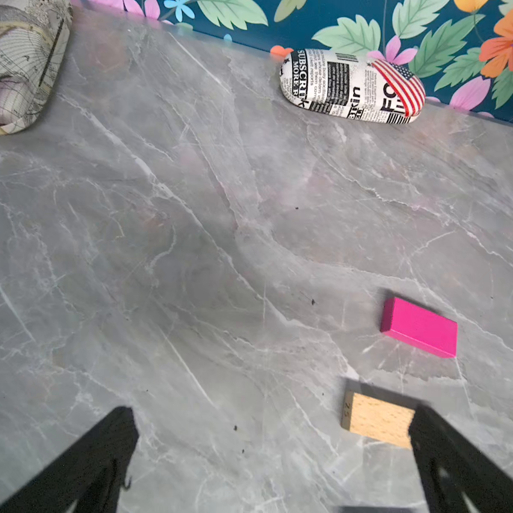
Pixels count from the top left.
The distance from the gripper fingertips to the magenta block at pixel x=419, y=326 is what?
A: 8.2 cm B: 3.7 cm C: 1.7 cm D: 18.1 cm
D
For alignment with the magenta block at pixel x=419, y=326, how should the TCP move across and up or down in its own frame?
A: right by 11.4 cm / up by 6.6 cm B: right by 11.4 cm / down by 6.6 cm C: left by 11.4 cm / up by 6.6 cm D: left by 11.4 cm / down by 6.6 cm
B
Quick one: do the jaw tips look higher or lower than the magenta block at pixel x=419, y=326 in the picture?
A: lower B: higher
A
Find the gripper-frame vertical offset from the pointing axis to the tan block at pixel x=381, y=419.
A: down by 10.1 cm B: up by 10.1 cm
A
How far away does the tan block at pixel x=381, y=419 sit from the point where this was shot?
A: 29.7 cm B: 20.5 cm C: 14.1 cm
B
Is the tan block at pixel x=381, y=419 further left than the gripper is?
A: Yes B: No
B
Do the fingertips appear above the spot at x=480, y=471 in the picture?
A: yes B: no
A
